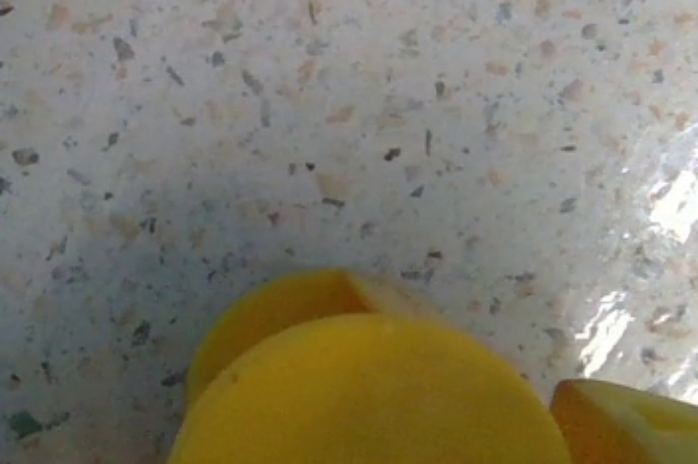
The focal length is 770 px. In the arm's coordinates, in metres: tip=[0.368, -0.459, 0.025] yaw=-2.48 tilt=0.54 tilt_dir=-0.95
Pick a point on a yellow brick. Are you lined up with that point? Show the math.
Yellow brick: pixel (359, 457)
Going straight down, the gripper lands at: (250, 421)
Gap right in the image ≈ 0.009 m
Gap up in the image ≈ 0.004 m
Image right, in the arm's axes = (cos(yaw), sin(yaw)) = (cos(-2.48), sin(-2.48)) = (-0.789, -0.614)
Image up, in the arm's axes = (-sin(yaw), cos(yaw)) = (0.614, -0.789)
Move = gap right · image right + gap up · image up = 0.009 · (-0.789, -0.614) + 0.004 · (0.614, -0.789) = (-0.005, -0.009) m
Goal = tip + move = (0.368, -0.459) + (-0.005, -0.009) = (0.363, -0.468) m
Length of the move = √((-0.005)² + (-0.009)²) = 0.010 m
Lined up (within 0.02 m)? 0.010 < 0.02, so yes
